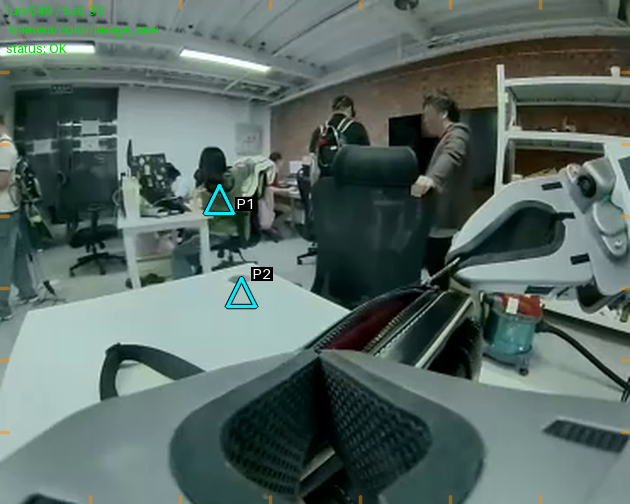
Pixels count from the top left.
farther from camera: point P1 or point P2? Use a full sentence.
Of point P1 and point P2, the more distant from the viewpoint is point P1.
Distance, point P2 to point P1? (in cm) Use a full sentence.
The distance of point P2 from point P1 is about 152 centimetres.
